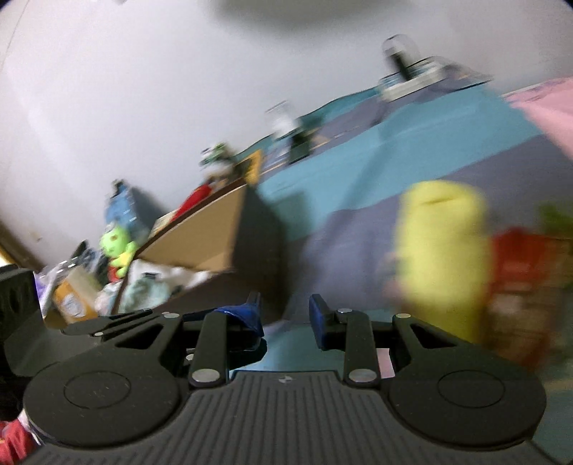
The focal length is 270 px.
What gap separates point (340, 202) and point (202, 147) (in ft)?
1.737

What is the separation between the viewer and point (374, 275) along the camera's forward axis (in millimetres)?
281

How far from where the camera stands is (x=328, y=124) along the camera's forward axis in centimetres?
62.3

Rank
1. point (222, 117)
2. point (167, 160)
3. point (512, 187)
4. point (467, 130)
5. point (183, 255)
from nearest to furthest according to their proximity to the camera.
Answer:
point (512, 187) < point (467, 130) < point (183, 255) < point (222, 117) < point (167, 160)

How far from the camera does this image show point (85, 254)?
2.766ft

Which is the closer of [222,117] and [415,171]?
[415,171]

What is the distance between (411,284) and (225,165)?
2.160 ft

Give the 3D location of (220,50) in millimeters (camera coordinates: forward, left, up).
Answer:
(540, 169, 463)

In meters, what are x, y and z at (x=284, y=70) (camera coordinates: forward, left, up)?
(0.576, 0.006, 0.410)

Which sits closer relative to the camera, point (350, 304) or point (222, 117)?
point (350, 304)

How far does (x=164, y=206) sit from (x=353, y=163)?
2.445ft

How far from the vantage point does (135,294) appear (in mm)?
385

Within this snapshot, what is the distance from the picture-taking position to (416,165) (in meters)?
0.352

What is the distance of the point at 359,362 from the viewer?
0.067 meters

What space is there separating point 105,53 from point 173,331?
0.868 metres

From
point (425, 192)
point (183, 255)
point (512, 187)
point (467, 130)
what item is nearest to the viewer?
point (425, 192)

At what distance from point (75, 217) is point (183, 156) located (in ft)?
2.436

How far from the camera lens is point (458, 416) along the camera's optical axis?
40 millimetres

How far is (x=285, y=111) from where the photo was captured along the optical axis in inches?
22.31

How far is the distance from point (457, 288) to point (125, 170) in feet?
3.262

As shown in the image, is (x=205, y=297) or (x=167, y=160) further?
(x=167, y=160)

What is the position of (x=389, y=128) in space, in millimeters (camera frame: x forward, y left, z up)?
(439, -189, 195)

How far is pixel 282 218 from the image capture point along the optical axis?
0.462m
